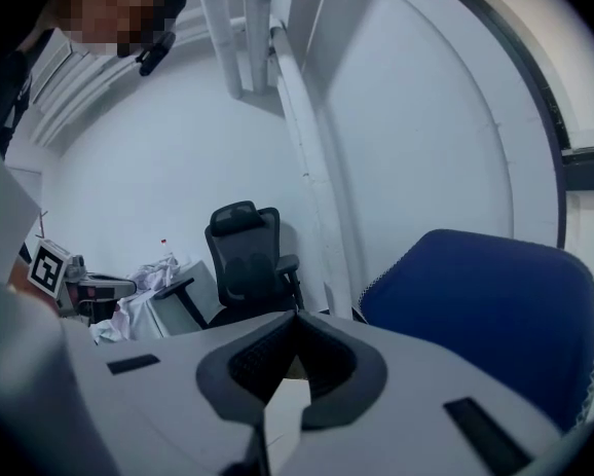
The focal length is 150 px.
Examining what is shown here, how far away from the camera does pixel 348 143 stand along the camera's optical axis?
62.0 cm

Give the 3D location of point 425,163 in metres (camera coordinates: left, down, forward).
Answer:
(-0.339, -0.194, 0.312)

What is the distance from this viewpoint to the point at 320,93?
0.68 meters

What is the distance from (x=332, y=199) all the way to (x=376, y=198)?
17.8 centimetres

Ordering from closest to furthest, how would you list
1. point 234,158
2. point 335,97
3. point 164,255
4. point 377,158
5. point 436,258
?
point 436,258, point 377,158, point 335,97, point 164,255, point 234,158

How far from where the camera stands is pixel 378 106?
382mm

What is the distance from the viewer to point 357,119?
0.51 metres

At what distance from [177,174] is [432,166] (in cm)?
137.6

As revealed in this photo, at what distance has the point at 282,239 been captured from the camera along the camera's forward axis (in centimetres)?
106.4

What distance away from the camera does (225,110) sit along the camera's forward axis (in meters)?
0.91

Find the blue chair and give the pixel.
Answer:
[494, 309]

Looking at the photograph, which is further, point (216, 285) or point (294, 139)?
point (216, 285)

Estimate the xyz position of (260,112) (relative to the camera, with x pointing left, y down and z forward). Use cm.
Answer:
(27.6, -93.0, 94.8)

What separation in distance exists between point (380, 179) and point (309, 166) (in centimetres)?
28.4

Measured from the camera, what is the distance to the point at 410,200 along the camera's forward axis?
406 mm

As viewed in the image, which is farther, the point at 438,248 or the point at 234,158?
the point at 234,158

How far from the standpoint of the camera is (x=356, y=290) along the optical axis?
2.873 ft

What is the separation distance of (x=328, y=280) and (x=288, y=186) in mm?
665
